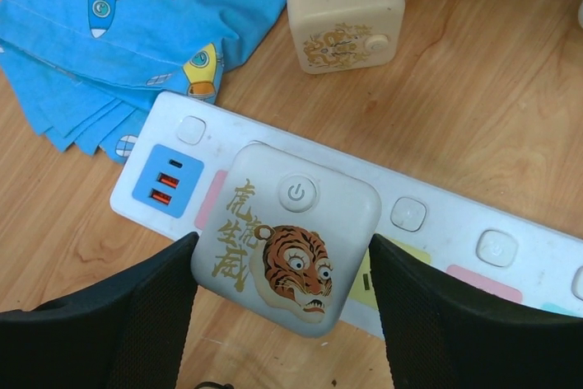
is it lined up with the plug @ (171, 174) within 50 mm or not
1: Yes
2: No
2
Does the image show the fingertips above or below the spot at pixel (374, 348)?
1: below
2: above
2
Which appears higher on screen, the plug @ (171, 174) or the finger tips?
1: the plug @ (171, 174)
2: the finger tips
1
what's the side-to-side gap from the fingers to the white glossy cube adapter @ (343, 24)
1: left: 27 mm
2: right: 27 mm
2
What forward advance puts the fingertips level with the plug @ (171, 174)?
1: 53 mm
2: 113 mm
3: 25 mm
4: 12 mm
1
